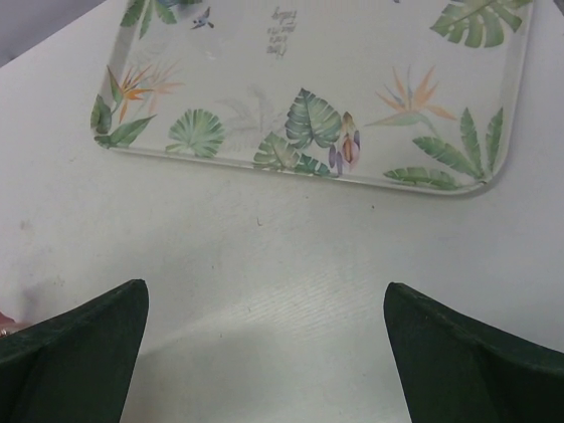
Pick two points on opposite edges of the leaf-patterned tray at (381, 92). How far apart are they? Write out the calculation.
Real size ≈ 44.4 cm
Edge pixels: (97, 96), (516, 96)
Apparent size = 516 − 97 = 419 px
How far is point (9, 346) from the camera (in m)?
0.083
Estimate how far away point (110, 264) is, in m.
0.435
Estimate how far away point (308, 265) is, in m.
0.366
